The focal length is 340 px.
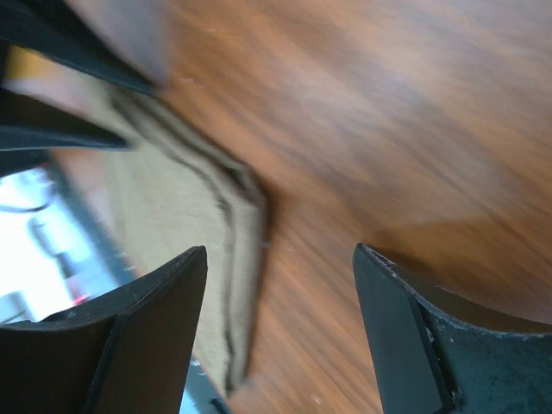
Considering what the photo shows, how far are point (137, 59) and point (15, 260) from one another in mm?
2532

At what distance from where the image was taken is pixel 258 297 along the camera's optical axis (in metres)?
0.236

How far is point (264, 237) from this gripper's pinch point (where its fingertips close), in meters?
0.048

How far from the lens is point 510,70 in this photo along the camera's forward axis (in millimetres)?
88

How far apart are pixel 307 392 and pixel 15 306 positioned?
254.2cm

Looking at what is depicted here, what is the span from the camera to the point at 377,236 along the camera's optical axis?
0.464ft

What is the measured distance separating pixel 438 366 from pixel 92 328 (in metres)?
0.069

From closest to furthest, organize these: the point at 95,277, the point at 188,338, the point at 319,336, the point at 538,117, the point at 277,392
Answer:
the point at 538,117 → the point at 188,338 → the point at 319,336 → the point at 277,392 → the point at 95,277

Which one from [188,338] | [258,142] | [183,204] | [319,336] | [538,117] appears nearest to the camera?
[538,117]

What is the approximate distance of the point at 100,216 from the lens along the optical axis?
472 mm

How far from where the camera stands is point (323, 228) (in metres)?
0.162

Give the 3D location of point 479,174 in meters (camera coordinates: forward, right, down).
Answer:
(0.104, 0.061, -0.012)

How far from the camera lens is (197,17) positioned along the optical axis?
6.52 inches

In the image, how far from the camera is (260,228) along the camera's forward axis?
18.9 cm

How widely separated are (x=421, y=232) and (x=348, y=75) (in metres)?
0.064

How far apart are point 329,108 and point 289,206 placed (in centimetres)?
5.7

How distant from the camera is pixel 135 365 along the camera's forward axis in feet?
0.259

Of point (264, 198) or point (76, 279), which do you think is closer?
point (264, 198)

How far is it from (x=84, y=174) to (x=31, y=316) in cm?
221.8

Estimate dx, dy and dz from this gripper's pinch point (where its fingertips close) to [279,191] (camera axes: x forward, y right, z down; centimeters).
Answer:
(2.5, -0.1, -2.9)

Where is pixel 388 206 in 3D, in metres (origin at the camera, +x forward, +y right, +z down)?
(0.132, 0.041, -0.002)

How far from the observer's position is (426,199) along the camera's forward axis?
0.392 ft

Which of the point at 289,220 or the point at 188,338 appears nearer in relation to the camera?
the point at 188,338

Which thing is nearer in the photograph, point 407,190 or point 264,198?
point 407,190

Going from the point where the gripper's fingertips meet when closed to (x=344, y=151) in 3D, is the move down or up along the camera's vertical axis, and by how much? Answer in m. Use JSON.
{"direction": "up", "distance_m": 0.042}

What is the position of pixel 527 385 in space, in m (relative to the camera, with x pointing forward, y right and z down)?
(0.050, 0.036, 0.026)

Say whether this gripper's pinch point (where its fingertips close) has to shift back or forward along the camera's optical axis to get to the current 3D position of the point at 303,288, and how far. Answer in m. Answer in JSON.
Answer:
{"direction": "forward", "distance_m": 0.045}
